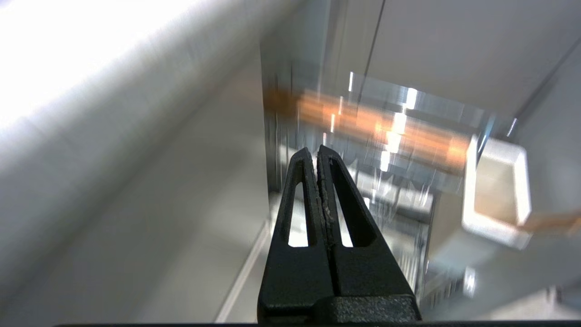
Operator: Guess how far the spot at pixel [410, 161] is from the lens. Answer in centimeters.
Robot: Close to 51.1 centimeters.
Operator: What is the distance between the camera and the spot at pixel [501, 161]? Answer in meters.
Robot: Close to 0.468 meters.
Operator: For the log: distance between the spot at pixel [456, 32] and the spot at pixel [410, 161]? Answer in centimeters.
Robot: Roughly 24.9 centimeters in a straight line.
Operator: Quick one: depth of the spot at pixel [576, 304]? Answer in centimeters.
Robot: 82.3 centimeters, roughly.
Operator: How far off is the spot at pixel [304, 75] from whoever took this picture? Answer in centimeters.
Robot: Estimated at 63.7 centimeters.
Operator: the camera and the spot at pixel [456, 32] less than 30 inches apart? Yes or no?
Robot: Yes
